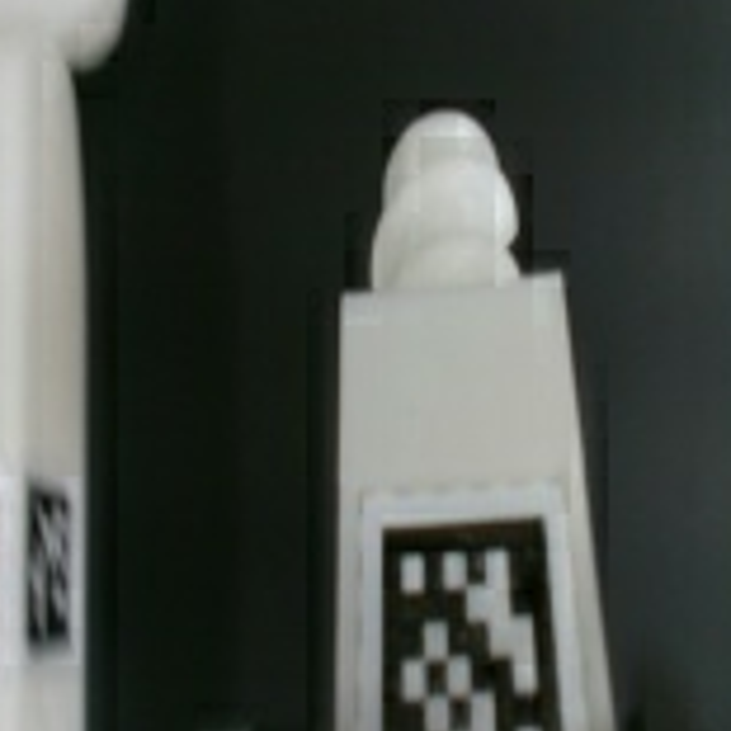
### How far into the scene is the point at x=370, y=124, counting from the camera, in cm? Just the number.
18.8

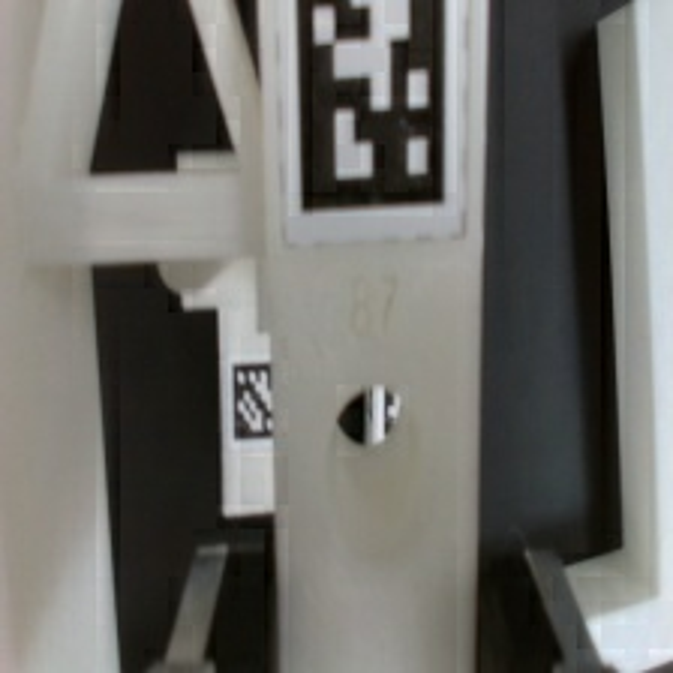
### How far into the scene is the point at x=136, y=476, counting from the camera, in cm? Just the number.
24.4

